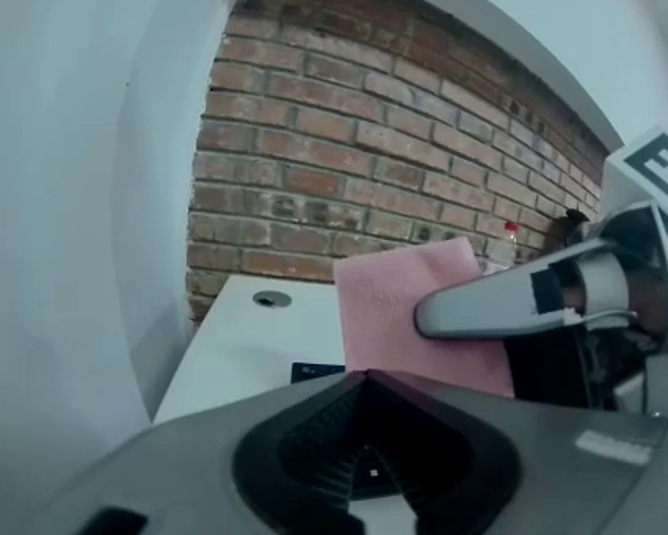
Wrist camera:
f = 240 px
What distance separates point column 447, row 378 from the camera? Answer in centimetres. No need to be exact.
11cm
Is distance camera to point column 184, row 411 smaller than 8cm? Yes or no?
No
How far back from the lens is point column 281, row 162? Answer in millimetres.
431mm
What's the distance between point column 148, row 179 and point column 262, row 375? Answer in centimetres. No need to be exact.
32cm
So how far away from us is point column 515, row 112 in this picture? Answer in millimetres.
473mm
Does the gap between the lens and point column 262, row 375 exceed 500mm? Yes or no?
No
